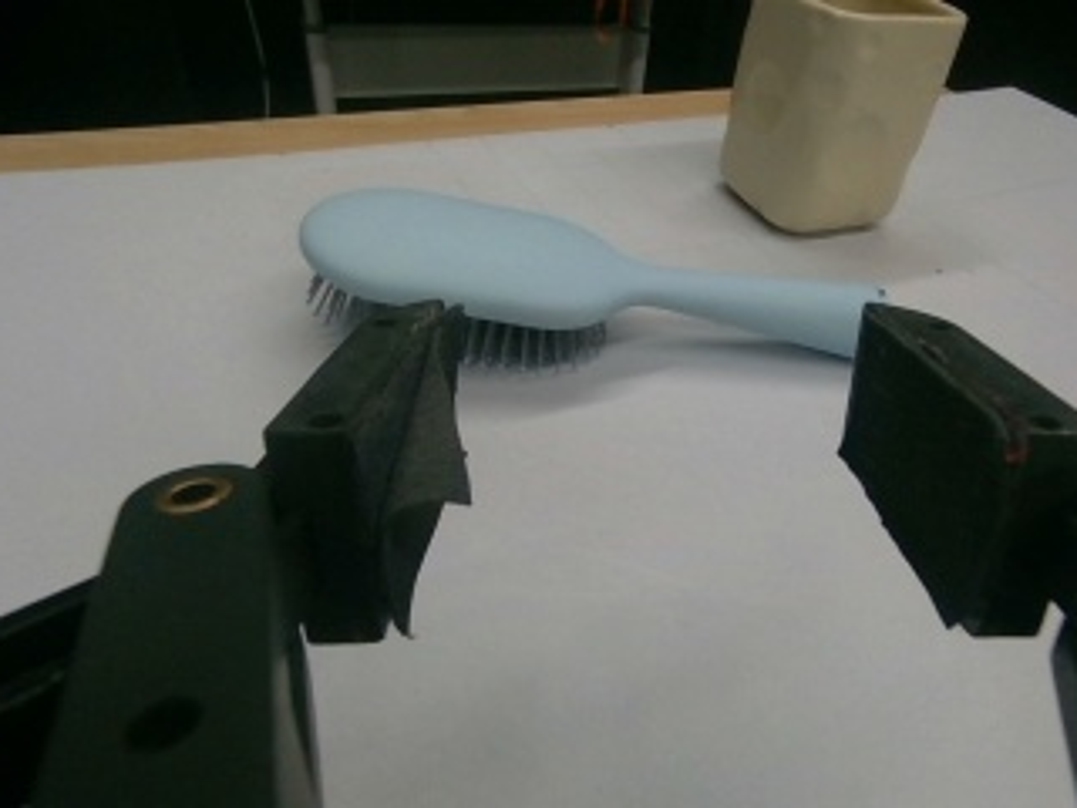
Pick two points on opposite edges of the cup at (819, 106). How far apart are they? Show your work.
True size ≈ 9.5 cm
Edges: (736, 90), (924, 128)
Apparent size = sqrt((924 - 736)^2 + (128 - 90)^2) = 192 px
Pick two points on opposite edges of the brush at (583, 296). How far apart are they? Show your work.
True size ≈ 4.8 cm
Edges: (571, 360), (595, 238)
Apparent size = sqrt((595 - 571)^2 + (360 - 238)^2) = 124 px
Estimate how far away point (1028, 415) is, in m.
0.078
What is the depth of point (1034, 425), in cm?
7.7
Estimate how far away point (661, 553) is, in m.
0.221
